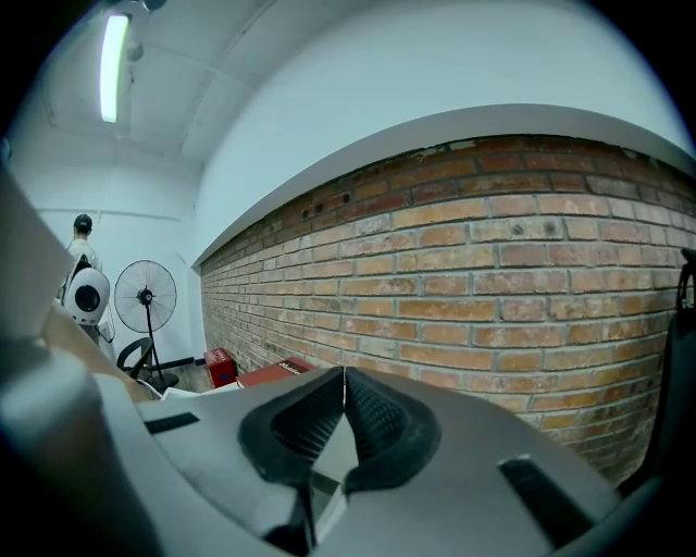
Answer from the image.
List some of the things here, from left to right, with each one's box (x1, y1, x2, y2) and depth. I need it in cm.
red box: [203, 348, 236, 388], 96.9 cm
red box: [237, 357, 314, 388], 52.5 cm

